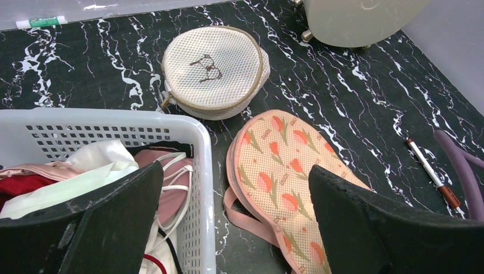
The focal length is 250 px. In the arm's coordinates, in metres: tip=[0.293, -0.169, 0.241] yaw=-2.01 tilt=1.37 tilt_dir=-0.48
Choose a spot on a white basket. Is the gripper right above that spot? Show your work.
White basket: pixel (44, 133)
Where the gripper would land: (212, 213)
Offset right in the picture ~ -0.204 m
Offset up in the picture ~ 0.089 m
Picture right, in the arm's axes = (cos(yaw), sin(yaw)) = (cos(-2.01), sin(-2.01)) = (-0.425, -0.905)
Picture up, in the arm's axes = (-sin(yaw), cos(yaw)) = (0.905, -0.425)
Move = offset right * picture right + offset up * picture up = -0.204 * (-0.425, -0.905) + 0.089 * (0.905, -0.425) = (0.167, 0.147) m
New position = tip + move = (0.293, -0.169) + (0.167, 0.147) = (0.460, -0.022) m
Distance to move = sqrt(0.167**2 + 0.147**2) = 0.222 m
Lined up (within 0.02 m)? 0.222 >= 0.02, so no
